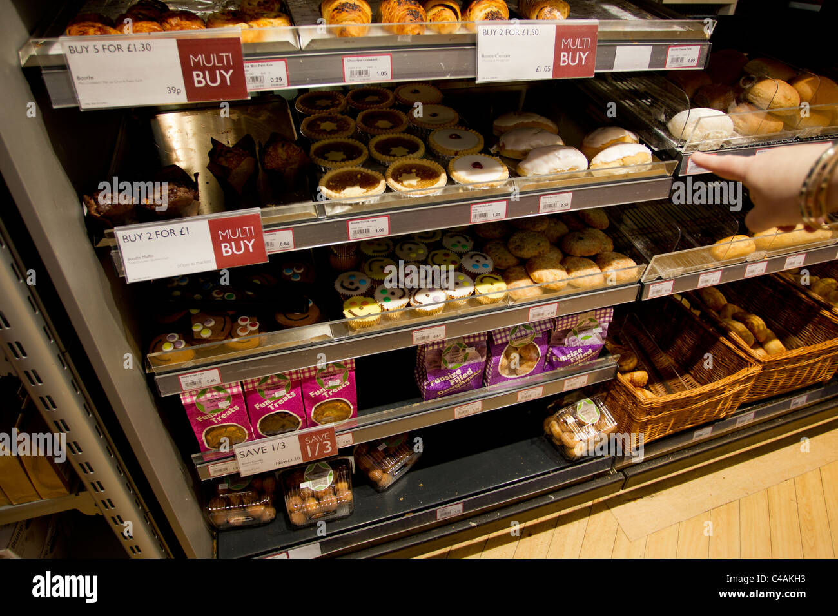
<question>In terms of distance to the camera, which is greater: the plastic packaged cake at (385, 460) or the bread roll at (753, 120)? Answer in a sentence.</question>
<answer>As for the plastic packaged cake at (385, 460) and the bread roll at (753, 120), the farther away is the plastic packaged cake.</answer>
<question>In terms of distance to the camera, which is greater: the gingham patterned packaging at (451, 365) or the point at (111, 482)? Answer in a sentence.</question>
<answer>As for the gingham patterned packaging at (451, 365) and the point at (111, 482), the farther away is the gingham patterned packaging at (451, 365).</answer>
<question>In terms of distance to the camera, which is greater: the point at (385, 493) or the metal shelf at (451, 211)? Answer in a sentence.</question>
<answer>As for the point at (385, 493) and the metal shelf at (451, 211), the farther away is the point at (385, 493).</answer>
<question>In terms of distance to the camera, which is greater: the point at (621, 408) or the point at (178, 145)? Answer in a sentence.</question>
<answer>As for the point at (621, 408) and the point at (178, 145), the farther away is the point at (621, 408).</answer>
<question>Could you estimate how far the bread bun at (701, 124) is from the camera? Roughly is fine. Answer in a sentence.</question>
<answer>From the viewpoint of this photo, the bread bun at (701, 124) is 1.2 meters away.</answer>
